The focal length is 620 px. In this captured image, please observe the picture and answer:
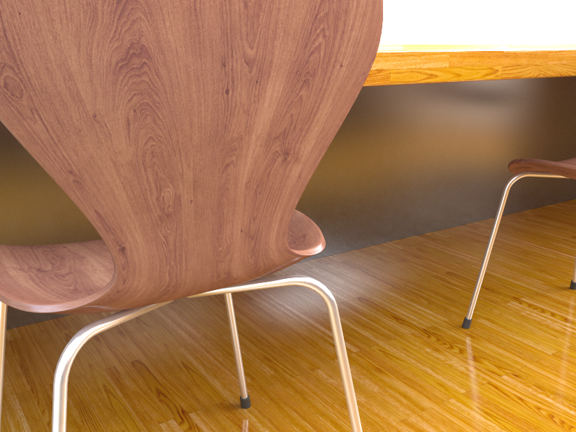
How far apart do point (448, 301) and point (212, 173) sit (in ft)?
3.57

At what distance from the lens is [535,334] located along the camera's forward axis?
52.8 inches

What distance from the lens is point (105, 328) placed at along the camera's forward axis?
23.4 inches

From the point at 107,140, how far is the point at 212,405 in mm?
709

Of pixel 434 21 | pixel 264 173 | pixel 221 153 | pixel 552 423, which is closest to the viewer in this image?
pixel 221 153

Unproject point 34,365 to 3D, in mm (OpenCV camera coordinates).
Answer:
(-503, 298, 1246)

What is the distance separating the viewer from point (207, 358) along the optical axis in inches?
49.8

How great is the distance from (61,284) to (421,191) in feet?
4.94

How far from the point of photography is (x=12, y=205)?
135 cm

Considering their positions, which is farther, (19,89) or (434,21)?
(434,21)

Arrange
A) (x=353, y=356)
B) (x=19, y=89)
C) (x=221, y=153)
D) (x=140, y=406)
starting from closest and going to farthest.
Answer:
1. (x=19, y=89)
2. (x=221, y=153)
3. (x=140, y=406)
4. (x=353, y=356)

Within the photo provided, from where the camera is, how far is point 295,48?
57cm

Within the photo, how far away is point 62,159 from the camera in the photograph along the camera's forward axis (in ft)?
1.65

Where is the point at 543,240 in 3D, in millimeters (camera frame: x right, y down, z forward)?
(831, 78, 1981)

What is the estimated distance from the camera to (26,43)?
18.1 inches

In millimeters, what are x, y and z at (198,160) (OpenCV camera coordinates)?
(-79, -49, 557)

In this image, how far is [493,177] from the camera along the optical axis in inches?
86.0

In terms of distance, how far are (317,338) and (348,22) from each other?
2.84 feet

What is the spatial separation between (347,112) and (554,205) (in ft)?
6.60

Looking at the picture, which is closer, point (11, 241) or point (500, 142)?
point (11, 241)

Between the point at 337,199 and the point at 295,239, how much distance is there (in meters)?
1.07

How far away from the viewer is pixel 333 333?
0.72 metres

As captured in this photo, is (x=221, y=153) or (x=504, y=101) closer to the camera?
(x=221, y=153)
